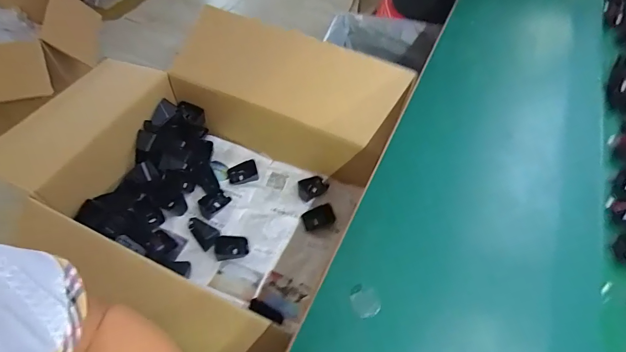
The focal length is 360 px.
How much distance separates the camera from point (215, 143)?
858 millimetres

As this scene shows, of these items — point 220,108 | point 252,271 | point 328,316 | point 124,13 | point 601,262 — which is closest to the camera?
point 328,316

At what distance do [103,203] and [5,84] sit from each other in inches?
37.05

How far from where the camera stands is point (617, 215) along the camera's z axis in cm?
47.9

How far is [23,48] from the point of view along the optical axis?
1.25m

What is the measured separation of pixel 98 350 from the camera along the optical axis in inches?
13.10

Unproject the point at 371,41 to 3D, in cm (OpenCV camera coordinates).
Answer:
(16.4, -37.5, 99.9)

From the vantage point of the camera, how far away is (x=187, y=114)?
0.84 metres

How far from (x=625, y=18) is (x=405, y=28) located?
1.507 feet

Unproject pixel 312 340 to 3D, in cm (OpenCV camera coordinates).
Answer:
(0.0, 17.7, 38.8)

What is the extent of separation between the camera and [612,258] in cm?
45.3

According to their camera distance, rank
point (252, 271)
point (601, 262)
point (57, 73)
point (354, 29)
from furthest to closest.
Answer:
point (57, 73), point (354, 29), point (252, 271), point (601, 262)

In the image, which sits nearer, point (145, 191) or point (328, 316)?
point (328, 316)

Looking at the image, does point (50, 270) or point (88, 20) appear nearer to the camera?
point (50, 270)

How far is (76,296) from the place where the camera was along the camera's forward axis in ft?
1.06

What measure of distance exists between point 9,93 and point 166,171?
958mm

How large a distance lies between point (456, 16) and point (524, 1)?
15.8 cm

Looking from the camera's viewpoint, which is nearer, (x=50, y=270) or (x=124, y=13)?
(x=50, y=270)

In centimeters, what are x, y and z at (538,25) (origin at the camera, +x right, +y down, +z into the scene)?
(45.2, -30.2, 72.1)

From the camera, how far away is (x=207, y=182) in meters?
0.81

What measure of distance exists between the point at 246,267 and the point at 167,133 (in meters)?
0.36

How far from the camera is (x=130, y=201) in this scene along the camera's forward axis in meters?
0.75

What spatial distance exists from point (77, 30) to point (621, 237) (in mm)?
1985
